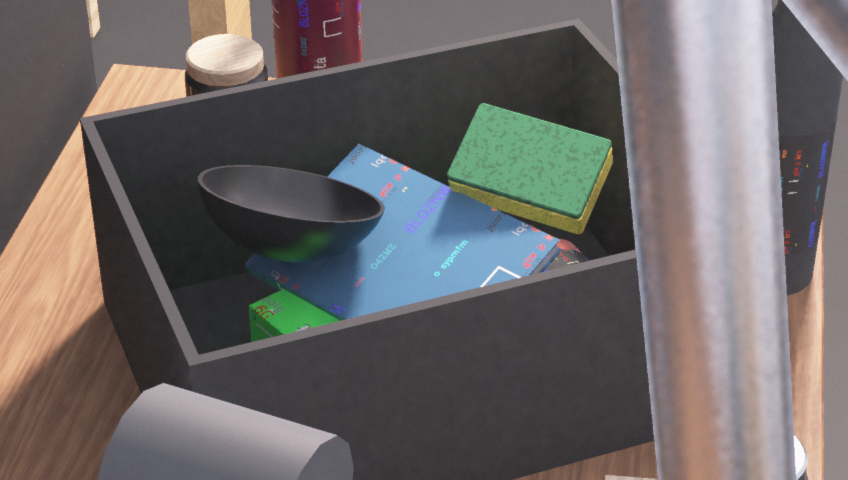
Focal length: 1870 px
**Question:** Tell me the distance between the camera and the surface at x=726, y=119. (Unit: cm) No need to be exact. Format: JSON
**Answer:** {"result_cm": 83}

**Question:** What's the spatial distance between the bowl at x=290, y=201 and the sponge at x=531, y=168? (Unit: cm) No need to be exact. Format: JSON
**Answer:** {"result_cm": 18}

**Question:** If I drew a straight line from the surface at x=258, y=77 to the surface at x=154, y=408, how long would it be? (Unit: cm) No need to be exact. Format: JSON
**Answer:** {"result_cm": 75}

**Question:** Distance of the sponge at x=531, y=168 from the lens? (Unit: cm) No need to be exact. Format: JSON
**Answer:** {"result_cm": 135}

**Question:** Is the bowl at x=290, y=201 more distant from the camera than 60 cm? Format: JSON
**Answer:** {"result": true}

